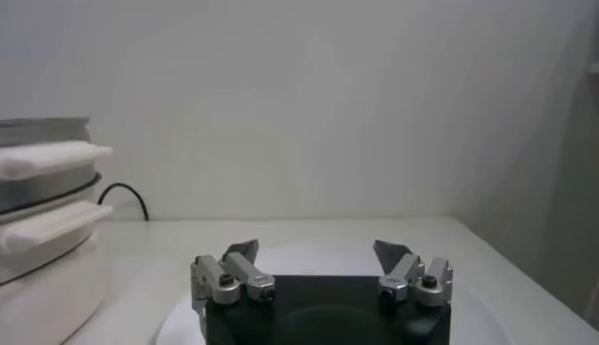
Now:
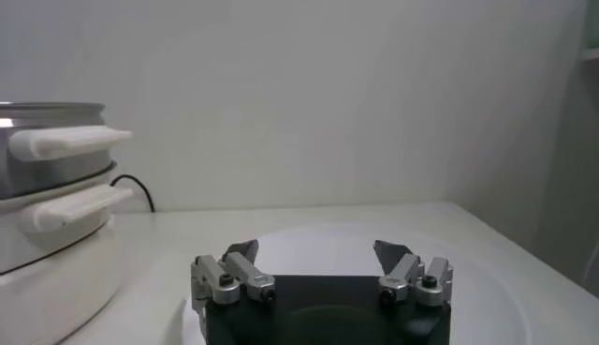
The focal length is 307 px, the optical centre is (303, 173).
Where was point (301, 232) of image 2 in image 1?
[292, 249]
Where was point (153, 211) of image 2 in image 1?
[147, 219]
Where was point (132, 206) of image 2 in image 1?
[123, 215]
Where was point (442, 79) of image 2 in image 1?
[442, 91]
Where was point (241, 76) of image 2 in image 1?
[236, 85]
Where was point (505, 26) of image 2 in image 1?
[509, 38]
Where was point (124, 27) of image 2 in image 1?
[121, 34]
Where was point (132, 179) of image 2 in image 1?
[125, 187]
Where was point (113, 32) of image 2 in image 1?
[109, 38]
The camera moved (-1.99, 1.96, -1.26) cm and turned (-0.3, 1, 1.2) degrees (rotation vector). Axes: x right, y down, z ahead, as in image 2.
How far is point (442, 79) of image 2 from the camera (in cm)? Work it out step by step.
Match in image 1: (442, 91)
Lens distortion: small
Without the rotation = (442, 91) rotated by (0.3, -1, -1.2) degrees = (434, 87)
Disparity in x = 434 - 442 = -8 px, too small to triangulate
Estimated depth ~ 57.4 cm
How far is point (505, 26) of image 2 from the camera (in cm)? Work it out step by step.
Match in image 1: (509, 38)
Lens distortion: small
Without the rotation = (509, 38) rotated by (0.3, -1, -1.2) degrees = (499, 33)
Disparity in y = 33 - 26 = 7 px, too small to triangulate
Estimated depth ~ 54.8 cm
